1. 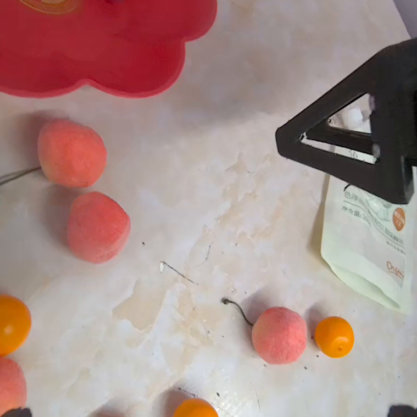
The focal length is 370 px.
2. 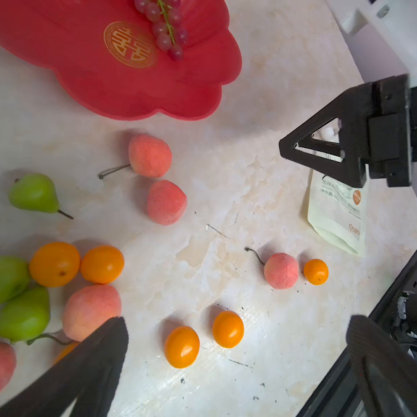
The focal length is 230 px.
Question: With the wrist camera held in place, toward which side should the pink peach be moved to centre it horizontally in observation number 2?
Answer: Left.

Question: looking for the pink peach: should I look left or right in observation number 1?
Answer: Right.

